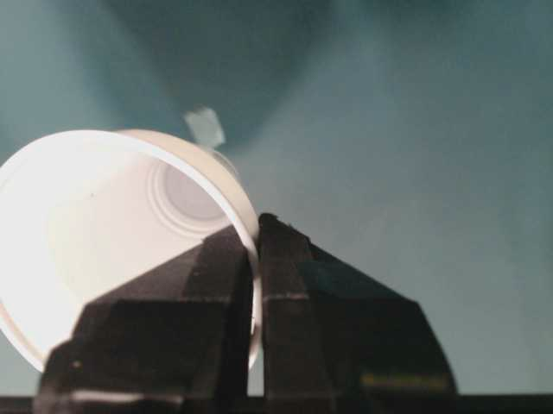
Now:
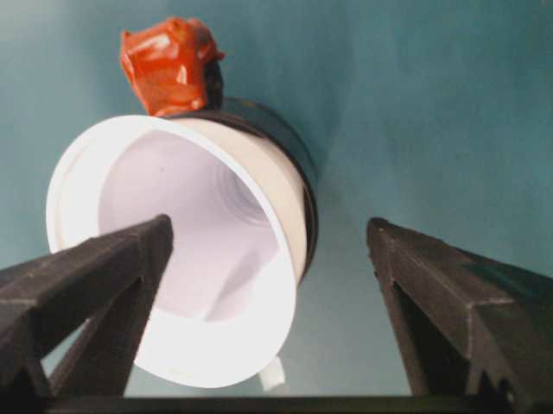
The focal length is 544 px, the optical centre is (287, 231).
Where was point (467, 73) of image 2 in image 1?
out of view
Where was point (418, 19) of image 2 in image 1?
out of view
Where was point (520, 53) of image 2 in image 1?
out of view
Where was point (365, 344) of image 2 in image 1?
[313, 91]
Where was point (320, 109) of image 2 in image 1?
out of view
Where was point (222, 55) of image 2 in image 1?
out of view
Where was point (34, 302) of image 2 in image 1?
on the gripper
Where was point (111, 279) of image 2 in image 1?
on the gripper
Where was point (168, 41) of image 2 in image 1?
out of view
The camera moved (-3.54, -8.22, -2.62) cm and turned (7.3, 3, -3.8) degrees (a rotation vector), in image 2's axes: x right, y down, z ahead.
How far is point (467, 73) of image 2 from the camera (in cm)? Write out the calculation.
In image 1: out of view, so can't triangulate
Depth by eye ≈ 21.5 cm
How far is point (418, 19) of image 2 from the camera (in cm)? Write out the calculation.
In image 1: out of view, so can't triangulate
Depth by eye ≈ 20.9 cm
